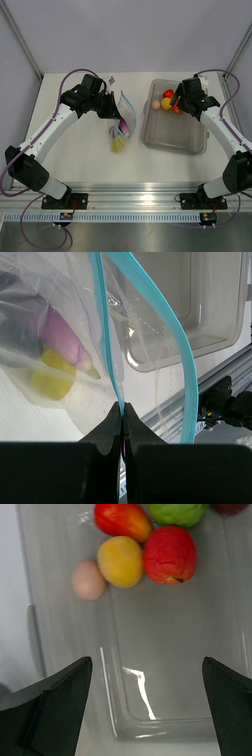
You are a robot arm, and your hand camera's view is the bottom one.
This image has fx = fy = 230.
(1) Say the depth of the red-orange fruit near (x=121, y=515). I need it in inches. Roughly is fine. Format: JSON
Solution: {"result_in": 11}
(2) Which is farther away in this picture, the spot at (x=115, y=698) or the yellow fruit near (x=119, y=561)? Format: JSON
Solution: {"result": "spot at (x=115, y=698)"}
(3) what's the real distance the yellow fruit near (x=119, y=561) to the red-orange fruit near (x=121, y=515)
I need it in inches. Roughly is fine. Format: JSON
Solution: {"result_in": 2}
